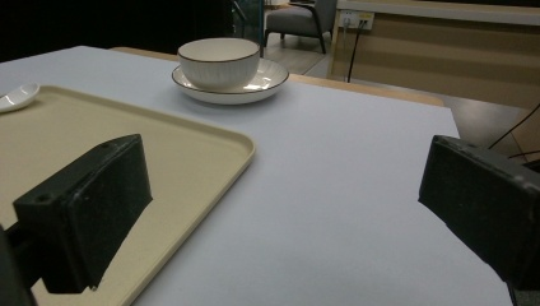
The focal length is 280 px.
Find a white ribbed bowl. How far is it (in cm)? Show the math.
Pixel: (227, 63)
Edge pixels: (180, 64), (257, 64)
Apparent size = 257 − 180 = 77 px
Real size ≈ 10.2 cm
Depth = focal length × real size / apparent size = 280 × 10.2 / 77 = 37.1 cm
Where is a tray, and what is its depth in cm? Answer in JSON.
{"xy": [199, 154], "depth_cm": 29.1}
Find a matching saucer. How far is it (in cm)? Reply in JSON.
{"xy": [270, 77], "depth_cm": 44.0}
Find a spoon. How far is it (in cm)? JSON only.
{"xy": [17, 98], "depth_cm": 36.9}
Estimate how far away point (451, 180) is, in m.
0.082
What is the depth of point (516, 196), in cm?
6.4
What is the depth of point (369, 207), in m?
0.236
